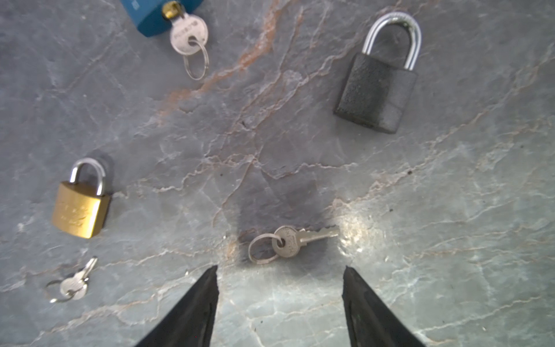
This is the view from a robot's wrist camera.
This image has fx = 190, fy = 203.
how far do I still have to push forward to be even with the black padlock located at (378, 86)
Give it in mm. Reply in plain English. The gripper's remaining advance to be level with the black padlock located at (378, 86) is 37 millimetres.
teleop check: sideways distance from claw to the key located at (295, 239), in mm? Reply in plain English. Taken left-right from the claw, the key located at (295, 239) is located 10 millimetres right.
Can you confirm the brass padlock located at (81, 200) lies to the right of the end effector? nope
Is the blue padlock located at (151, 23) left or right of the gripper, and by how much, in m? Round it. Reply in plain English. The sideways correction needed to align the end effector with the blue padlock located at (151, 23) is 0.06 metres left.
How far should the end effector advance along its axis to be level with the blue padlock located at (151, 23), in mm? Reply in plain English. The gripper's remaining advance to be level with the blue padlock located at (151, 23) is 56 millimetres.
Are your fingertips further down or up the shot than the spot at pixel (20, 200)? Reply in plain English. The fingertips are further down in the shot.
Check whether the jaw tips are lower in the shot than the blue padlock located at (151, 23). Yep.
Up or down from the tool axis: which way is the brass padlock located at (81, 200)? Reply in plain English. To aim directly at the brass padlock located at (81, 200), the end effector must shift, in its own frame, up.
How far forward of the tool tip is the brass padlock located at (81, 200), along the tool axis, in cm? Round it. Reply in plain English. The brass padlock located at (81, 200) lies ahead of the gripper tips, along the gripper axis, by 3 centimetres.
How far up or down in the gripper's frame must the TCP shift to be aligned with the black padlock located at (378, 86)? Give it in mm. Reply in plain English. The up/down offset of the black padlock located at (378, 86) from the tool axis, in the end effector's frame, is 78 millimetres up.
